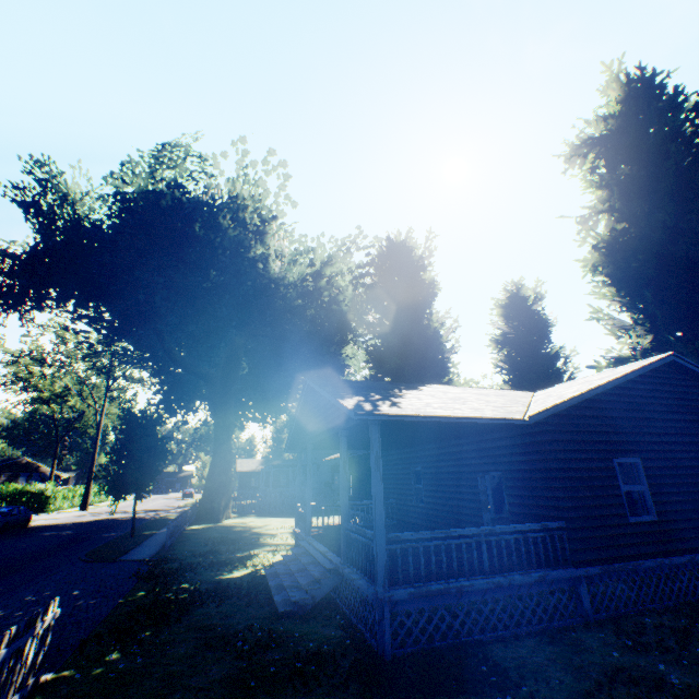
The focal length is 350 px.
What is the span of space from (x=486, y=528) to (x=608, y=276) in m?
16.1

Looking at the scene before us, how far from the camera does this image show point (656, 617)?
8.12 metres

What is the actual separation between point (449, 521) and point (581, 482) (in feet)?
18.1

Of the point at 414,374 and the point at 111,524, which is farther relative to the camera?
the point at 111,524

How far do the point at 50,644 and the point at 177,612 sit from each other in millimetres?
2519

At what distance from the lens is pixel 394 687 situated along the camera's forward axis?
18.2 feet

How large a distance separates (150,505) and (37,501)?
12.5 meters

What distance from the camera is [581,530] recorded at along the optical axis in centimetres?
863

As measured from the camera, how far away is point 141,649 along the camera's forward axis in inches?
279

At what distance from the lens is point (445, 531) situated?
25.1 ft

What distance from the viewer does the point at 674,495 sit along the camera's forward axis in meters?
9.92

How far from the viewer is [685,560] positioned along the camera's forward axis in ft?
30.0

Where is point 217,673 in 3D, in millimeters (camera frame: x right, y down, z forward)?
(-2321, 5711, 6164)

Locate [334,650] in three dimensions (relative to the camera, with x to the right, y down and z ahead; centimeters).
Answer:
(-29, 587, 682)

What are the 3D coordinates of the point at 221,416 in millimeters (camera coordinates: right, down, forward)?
(-11394, 5964, 31031)

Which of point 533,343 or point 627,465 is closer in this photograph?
point 627,465

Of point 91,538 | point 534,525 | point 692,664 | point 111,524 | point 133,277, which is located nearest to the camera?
point 692,664

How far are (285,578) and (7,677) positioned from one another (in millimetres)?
6689

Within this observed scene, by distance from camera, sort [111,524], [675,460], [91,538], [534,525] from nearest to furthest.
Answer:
1. [534,525]
2. [675,460]
3. [91,538]
4. [111,524]

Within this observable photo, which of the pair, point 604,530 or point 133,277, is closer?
point 604,530

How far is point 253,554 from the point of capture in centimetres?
1572

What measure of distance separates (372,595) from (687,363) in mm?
12123

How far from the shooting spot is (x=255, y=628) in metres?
7.96
